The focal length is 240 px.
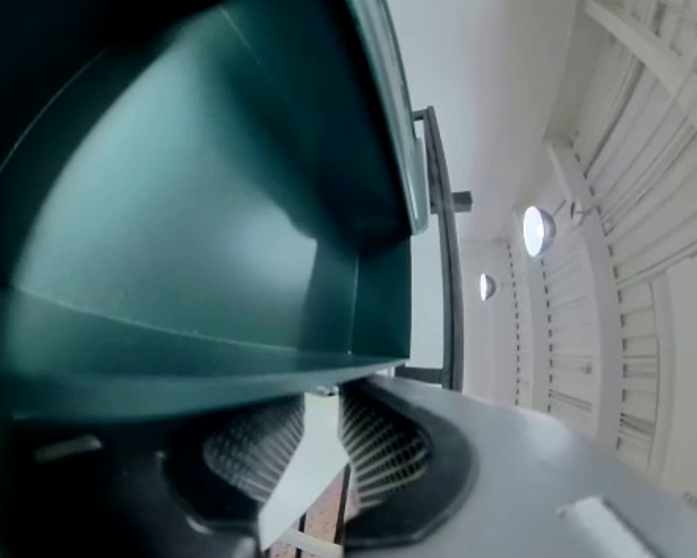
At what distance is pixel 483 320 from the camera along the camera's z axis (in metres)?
3.61

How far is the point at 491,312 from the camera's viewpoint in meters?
3.62

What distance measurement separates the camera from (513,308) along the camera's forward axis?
3.54 meters

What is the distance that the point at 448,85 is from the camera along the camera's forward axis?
5.607ft

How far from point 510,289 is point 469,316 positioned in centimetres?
85.6

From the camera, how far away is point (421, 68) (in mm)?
1590

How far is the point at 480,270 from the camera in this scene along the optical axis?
3856 millimetres

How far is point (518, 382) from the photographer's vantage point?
3197 millimetres

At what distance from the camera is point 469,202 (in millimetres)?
1808

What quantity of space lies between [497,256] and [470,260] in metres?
0.49

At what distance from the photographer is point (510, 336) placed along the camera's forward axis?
344.3cm

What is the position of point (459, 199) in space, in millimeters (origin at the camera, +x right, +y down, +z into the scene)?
(934, -649, 1834)

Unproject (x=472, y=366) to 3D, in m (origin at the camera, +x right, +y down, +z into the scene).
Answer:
(1.932, 1.380, 3.452)

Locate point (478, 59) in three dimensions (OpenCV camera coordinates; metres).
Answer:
(1.164, -1.849, 1.433)
